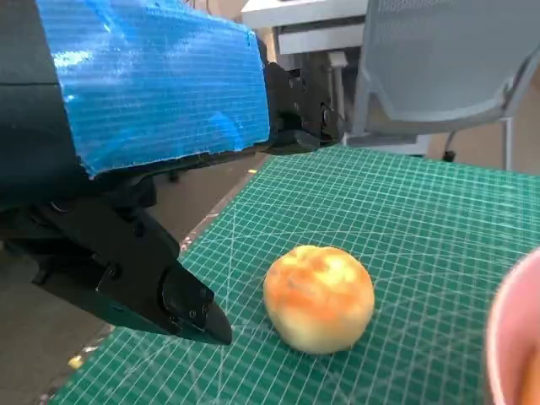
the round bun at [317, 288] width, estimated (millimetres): 73
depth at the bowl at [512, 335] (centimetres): 16
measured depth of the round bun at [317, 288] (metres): 0.21
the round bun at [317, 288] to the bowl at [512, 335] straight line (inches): 4
